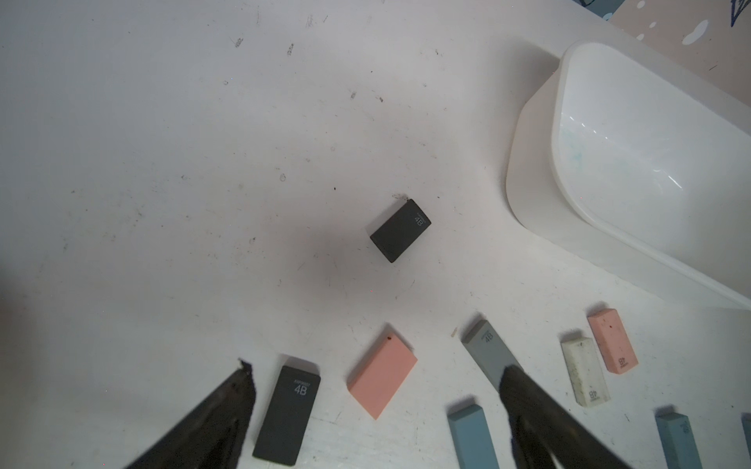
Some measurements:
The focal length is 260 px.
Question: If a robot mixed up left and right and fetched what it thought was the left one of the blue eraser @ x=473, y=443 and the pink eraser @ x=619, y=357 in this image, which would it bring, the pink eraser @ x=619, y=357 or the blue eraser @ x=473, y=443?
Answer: The pink eraser

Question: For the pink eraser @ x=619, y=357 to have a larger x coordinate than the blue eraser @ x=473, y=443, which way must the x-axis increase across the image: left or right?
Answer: Right

